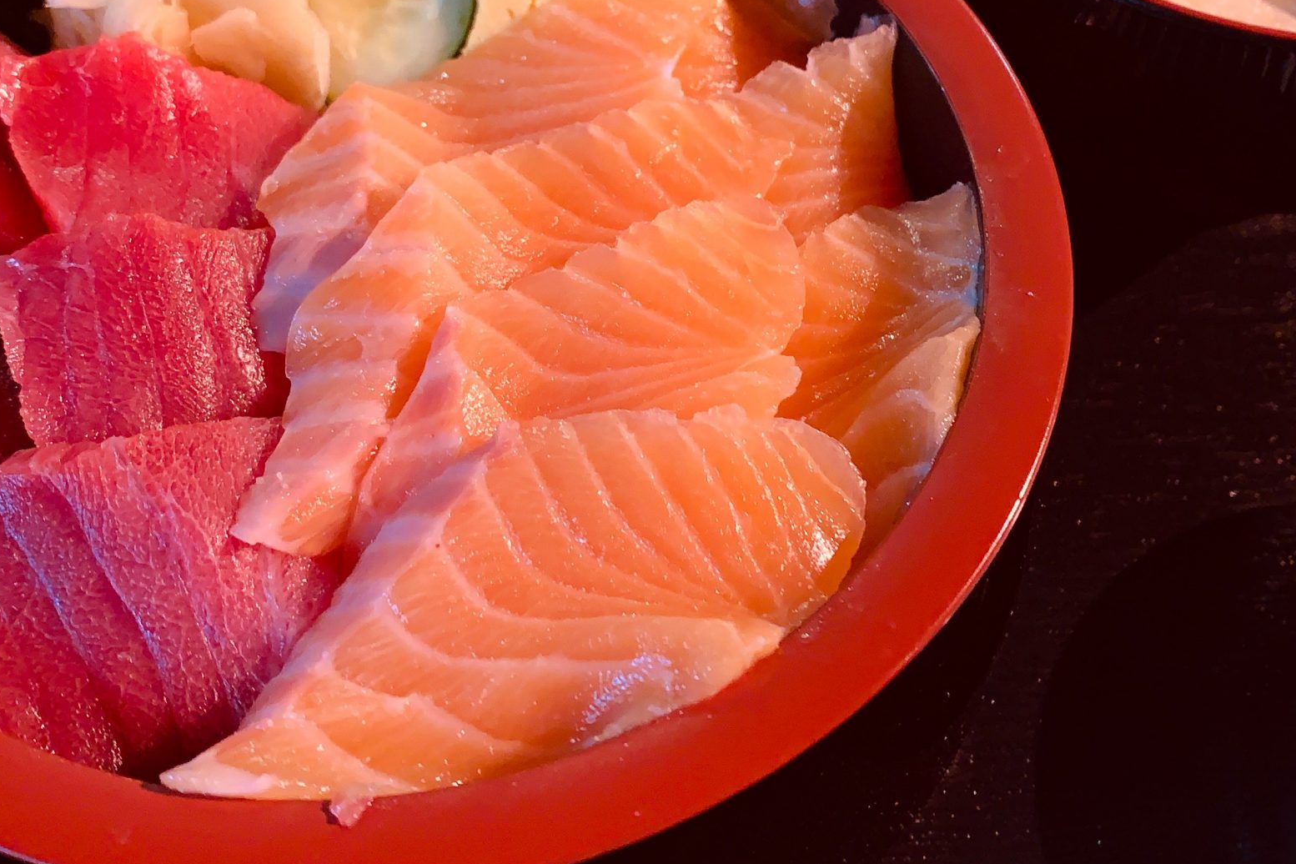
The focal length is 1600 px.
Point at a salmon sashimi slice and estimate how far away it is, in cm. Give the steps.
Position in the image: (553, 606)
Endpoints: (175, 786), (847, 459)
Size in the image = sqrt((847 - 175)^2 + (786 - 459)^2) = 747 px
Actual size: about 8.7 cm
Distance = focal length * actual size / size in the image = 1600 * 8.7 / 747 = 18.6 cm
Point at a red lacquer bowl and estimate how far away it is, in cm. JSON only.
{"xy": [542, 798], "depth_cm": 17.2}
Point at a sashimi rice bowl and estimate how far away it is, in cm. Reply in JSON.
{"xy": [352, 330], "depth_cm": 20.6}
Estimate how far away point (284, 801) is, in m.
0.173
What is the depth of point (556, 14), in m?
0.246
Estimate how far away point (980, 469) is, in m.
0.195
